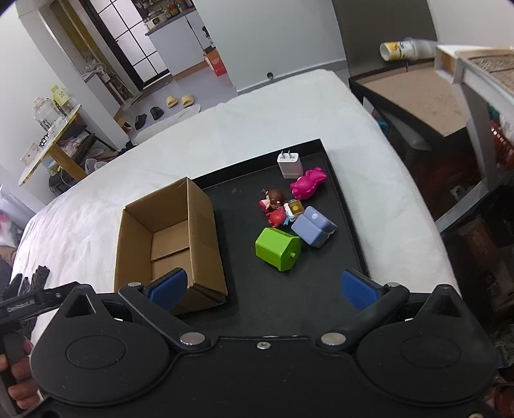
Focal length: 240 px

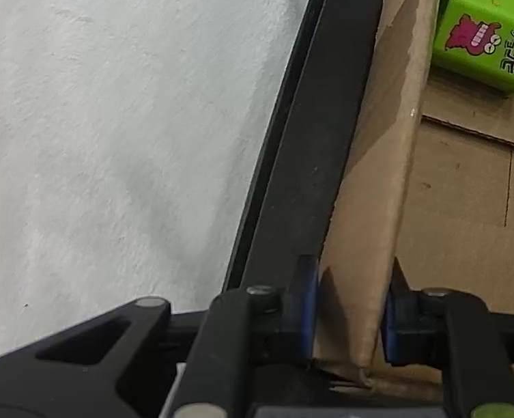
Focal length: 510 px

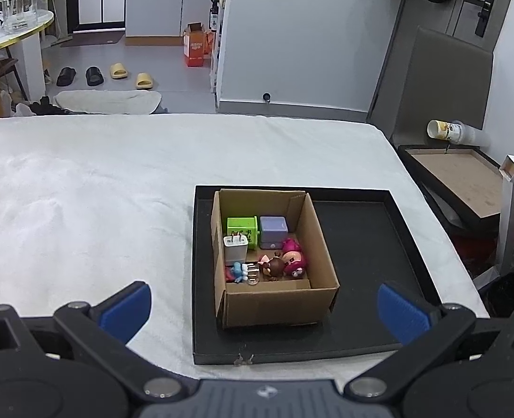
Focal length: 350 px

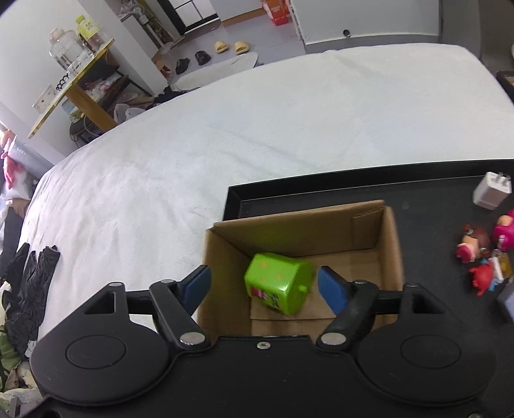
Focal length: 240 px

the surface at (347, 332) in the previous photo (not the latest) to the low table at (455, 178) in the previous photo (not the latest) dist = 25 inches
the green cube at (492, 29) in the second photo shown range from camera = 7 inches
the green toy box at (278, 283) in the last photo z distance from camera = 8 inches
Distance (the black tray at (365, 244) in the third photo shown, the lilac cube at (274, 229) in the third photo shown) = 7 inches
